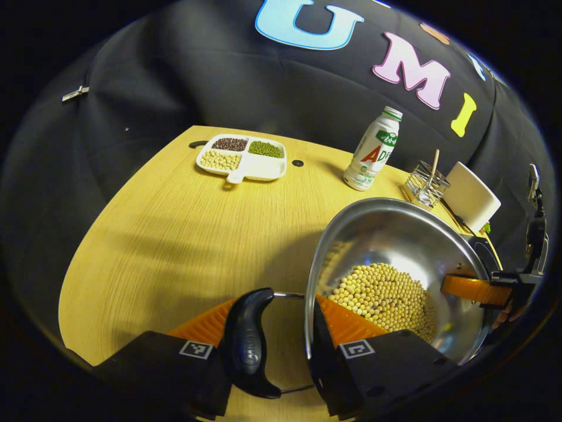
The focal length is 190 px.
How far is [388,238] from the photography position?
0.740 feet

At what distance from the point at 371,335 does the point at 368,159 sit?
327 millimetres

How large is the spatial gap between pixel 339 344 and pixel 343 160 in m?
0.483

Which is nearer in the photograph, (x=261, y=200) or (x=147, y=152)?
(x=261, y=200)

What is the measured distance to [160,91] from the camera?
1.098 feet

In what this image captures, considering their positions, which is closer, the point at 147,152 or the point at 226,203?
the point at 226,203

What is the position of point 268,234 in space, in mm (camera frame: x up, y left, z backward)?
(-32, 15, -228)

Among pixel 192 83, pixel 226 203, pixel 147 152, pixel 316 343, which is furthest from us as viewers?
pixel 147 152

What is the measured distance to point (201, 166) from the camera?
272 millimetres

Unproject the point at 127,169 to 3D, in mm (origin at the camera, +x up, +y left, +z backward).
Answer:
(165, 520, -462)

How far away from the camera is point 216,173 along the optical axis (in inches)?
11.23

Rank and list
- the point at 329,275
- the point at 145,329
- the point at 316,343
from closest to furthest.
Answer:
1. the point at 316,343
2. the point at 145,329
3. the point at 329,275

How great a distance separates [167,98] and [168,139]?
15.0cm

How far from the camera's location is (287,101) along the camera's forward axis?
0.462 meters

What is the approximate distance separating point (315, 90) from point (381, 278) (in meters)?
0.564

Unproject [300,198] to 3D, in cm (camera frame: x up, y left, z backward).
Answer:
(2.2, -3.1, -29.6)

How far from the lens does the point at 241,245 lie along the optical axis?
0.205 metres

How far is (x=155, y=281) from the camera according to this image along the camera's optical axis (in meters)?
0.142

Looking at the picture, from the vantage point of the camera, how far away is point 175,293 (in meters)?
0.141

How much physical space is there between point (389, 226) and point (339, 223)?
10.6cm

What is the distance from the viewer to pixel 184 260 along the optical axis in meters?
0.171

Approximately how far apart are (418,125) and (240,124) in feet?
2.181

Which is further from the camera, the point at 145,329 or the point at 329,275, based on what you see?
the point at 329,275
